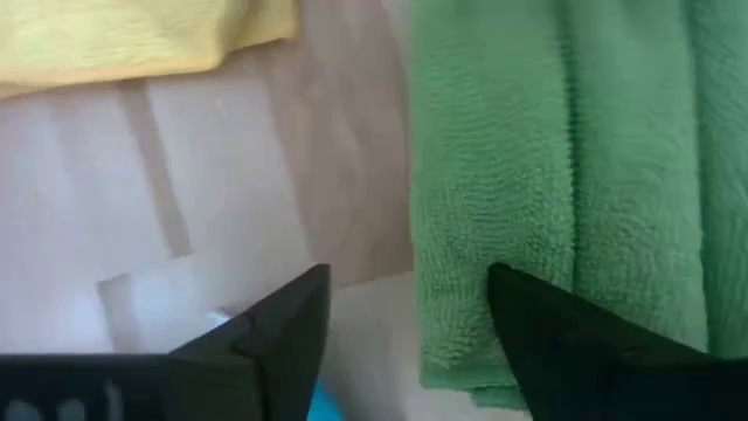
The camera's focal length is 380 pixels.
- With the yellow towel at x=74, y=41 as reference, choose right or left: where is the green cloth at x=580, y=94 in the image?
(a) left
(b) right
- b
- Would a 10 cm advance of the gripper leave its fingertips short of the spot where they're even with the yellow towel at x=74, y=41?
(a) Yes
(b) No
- b
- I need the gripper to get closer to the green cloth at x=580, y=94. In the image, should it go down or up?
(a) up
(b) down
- a
